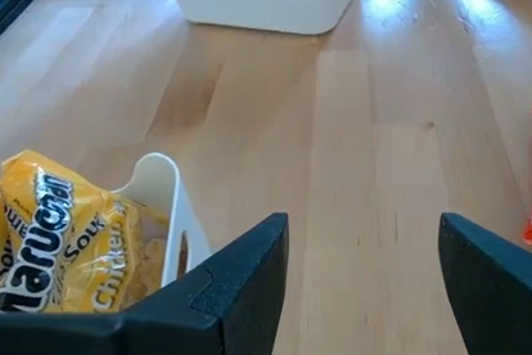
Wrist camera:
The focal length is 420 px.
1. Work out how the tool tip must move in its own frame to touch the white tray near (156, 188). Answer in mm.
left: 103, down: 39 and forward: 111
